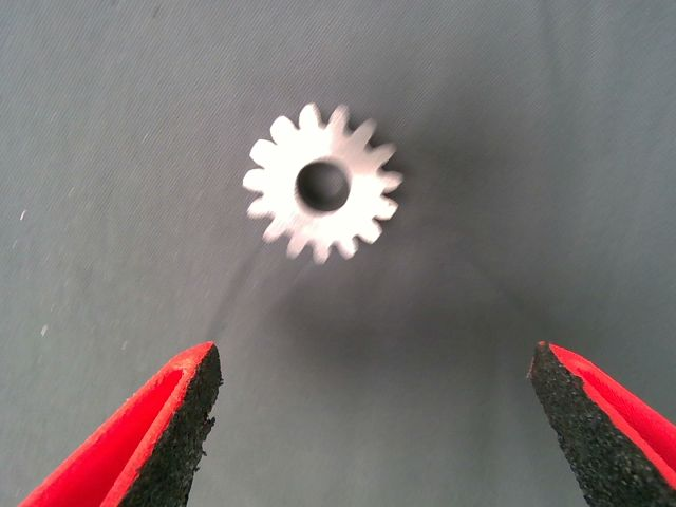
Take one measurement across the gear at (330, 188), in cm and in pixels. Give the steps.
Physical size ≈ 3.8 cm
Opposite edges: (257, 141), (376, 218)
Size in the image = √((376 − 257)² + (218 − 141)²) = 142 px
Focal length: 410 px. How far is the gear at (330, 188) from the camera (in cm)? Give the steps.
Depth = focal length × physical size / size in the image = 410 × 3.8 / 142 = 11.0 cm
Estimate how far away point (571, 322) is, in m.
0.156
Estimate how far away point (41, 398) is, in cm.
15.2
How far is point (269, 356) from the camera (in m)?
0.153
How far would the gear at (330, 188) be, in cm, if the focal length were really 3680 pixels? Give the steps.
Depth = focal length × physical size / size in the image = 3680 × 3.8 / 142 = 98.5 cm
